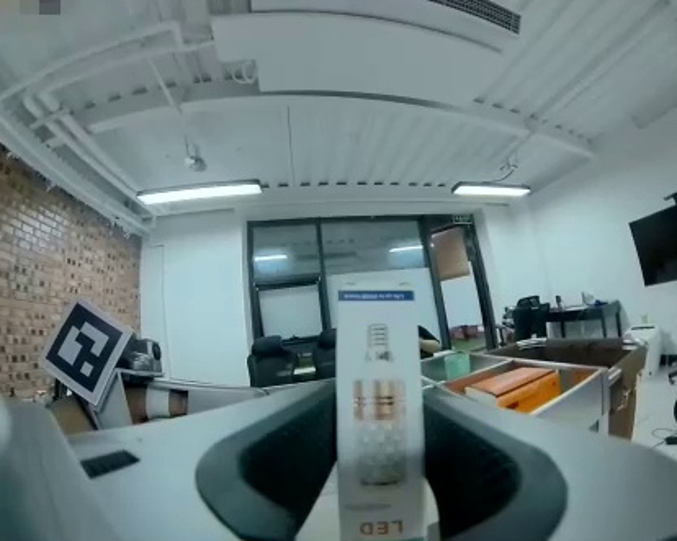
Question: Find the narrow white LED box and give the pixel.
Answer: x=380, y=407

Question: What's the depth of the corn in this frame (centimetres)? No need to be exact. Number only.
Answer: corn not visible

